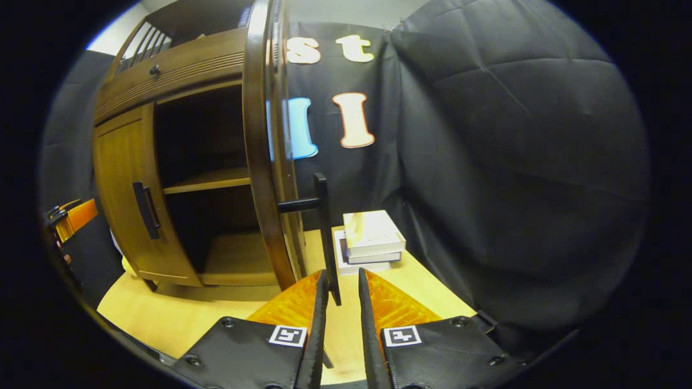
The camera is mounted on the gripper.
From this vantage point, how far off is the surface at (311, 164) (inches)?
38.4 inches.
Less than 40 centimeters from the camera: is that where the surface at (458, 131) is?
No.
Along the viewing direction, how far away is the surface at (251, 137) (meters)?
0.093 meters.
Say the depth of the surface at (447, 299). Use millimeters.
422 millimeters.
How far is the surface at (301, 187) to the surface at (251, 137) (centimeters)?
90.6 centimeters.
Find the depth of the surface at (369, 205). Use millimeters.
1168 millimeters.
